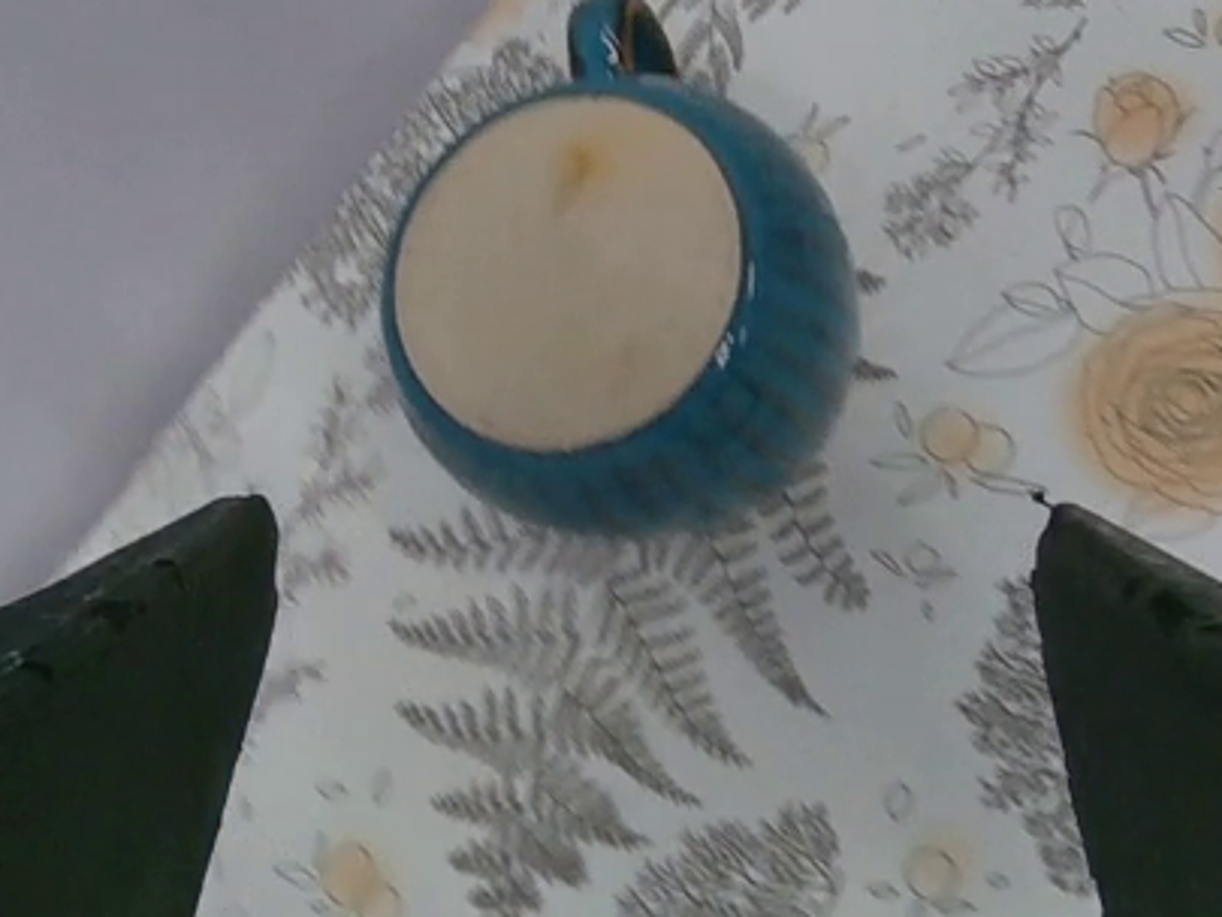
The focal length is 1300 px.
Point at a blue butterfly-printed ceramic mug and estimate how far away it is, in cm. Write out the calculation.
Position in the image: (617, 279)
Edge pixels: (454, 146), (790, 475)
Span in the image = √((790 - 454)² + (475 - 146)²) = 470 px
Physical span ≈ 8.2 cm
Depth = focal length × physical span / span in the image = 1300 × 8.2 / 470 = 22.7 cm
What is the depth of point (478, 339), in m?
0.219
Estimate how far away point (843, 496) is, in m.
0.257
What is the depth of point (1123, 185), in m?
0.253
